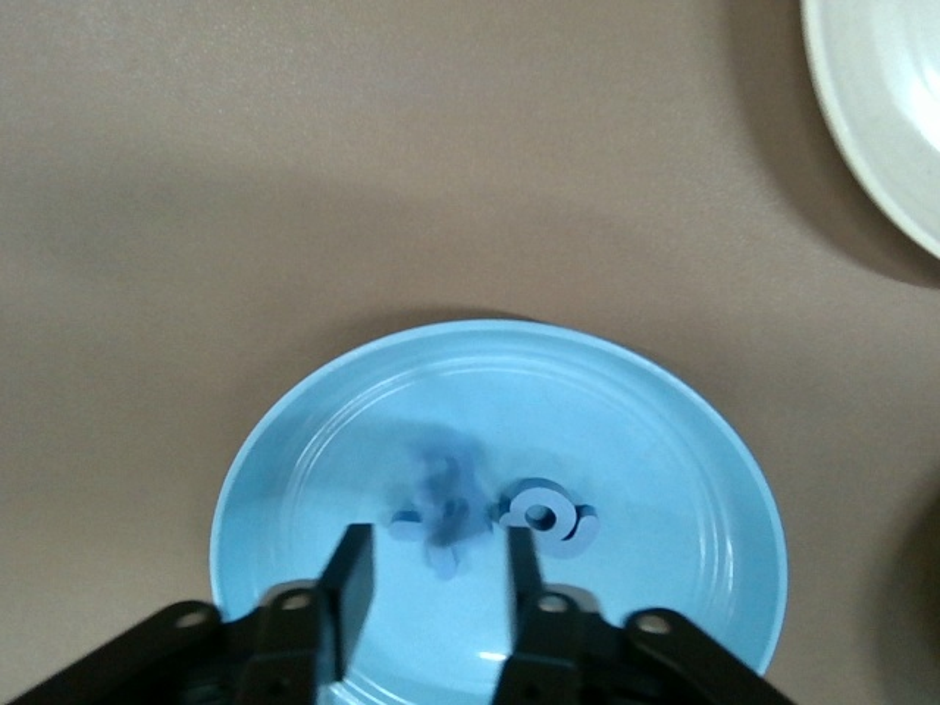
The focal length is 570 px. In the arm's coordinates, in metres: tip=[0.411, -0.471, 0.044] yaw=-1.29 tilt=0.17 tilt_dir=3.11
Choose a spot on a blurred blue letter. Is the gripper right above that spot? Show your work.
Blurred blue letter: at (441, 508)
Going straight down, the gripper lands at: (451, 502)
Offset right in the picture ≈ -0.004 m
Offset up in the picture ≈ -0.002 m
Picture right, in the arm's axes = (cos(yaw), sin(yaw)) = (cos(-1.29), sin(-1.29)) = (0.277, -0.961)
Picture up, in the arm's axes = (-sin(yaw), cos(yaw)) = (0.961, 0.277)
Move = offset right × picture right + offset up × picture up = -0.004 × (0.277, -0.961) + (-0.002) × (0.961, 0.277) = (-0.003, 0.003) m
New position = tip + move = (0.411, -0.471) + (-0.003, 0.003) = (0.408, -0.468) m
Distance to move = √((-0.003)² + 0.003²) = 0.004 m
Lined up (within 0.02 m)? 0.004 < 0.02, so yes
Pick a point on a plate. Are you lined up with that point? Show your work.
Plate: at (323, 441)
Going straight down, the gripper lands at: (451, 502)
Offset right in the picture ≈ -0.044 m
Offset up in the picture ≈ 0.025 m
Picture right, in the arm's axes = (cos(yaw), sin(yaw)) = (cos(-1.29), sin(-1.29)) = (0.277, -0.961)
Picture up, in the arm's axes = (-sin(yaw), cos(yaw)) = (0.961, 0.277)
Move = offset right × picture right + offset up × picture up = -0.044 × (0.277, -0.961) + 0.025 × (0.961, 0.277) = (0.012, 0.049) m
New position = tip + move = (0.411, -0.471) + (0.012, 0.049) = (0.423, -0.422) m
Distance to move = √(0.012² + 0.049²) = 0.050 m
Lined up (within 0.02 m)? 0.050 ≥ 0.02, so no
